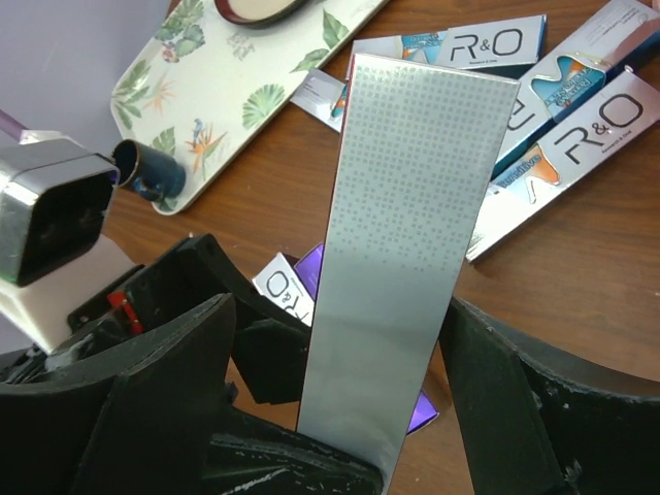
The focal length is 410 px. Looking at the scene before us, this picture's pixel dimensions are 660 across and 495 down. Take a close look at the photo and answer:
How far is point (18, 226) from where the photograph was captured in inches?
4.85

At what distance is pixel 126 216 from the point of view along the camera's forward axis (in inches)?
24.40

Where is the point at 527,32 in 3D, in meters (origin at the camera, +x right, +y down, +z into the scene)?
(0.165, -0.193, 0.349)

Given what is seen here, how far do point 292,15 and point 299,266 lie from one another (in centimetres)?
34.7

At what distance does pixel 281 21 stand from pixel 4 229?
1.672ft

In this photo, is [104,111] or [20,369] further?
[104,111]

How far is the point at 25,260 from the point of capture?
0.424ft

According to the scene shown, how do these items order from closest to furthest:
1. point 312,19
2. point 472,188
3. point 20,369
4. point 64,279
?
point 472,188 < point 64,279 < point 20,369 < point 312,19

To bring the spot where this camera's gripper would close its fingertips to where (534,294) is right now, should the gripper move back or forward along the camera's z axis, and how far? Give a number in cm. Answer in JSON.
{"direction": "forward", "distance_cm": 19.7}

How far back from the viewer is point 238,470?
14.9 centimetres

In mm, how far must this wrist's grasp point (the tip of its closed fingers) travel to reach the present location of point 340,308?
23

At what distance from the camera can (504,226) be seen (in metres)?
0.33

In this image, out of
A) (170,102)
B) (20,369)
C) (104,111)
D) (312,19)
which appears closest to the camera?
(20,369)

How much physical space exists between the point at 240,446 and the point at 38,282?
9.1 centimetres

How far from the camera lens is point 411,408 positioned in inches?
5.49

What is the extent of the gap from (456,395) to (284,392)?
0.12 meters

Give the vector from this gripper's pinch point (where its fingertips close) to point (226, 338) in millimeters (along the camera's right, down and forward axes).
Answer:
(-37, 11, -10)

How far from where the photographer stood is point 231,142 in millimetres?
535

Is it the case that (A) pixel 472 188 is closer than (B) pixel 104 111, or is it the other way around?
(A) pixel 472 188

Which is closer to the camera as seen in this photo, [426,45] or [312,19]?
[426,45]

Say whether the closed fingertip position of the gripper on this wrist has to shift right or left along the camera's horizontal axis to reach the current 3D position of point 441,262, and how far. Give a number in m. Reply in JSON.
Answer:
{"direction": "right", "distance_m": 0.031}

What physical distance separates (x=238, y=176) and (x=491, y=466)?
485mm

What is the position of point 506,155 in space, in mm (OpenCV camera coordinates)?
(142, -83, 340)

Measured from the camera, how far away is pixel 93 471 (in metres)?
0.07

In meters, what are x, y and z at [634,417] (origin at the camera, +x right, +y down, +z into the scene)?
(0.037, 0.020, 0.050)

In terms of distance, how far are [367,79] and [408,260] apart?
0.05 metres

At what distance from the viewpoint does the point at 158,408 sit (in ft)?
0.29
